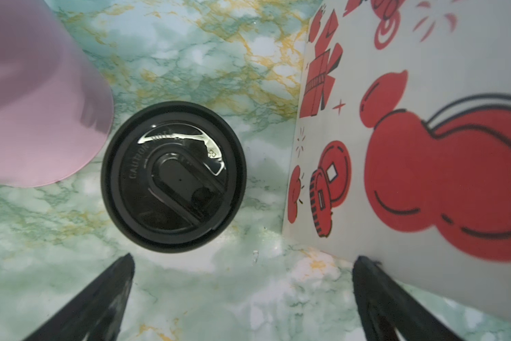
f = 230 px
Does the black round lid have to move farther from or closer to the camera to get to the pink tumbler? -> Closer.
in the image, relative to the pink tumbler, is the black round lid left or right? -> Right.
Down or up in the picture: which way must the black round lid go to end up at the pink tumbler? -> Up.
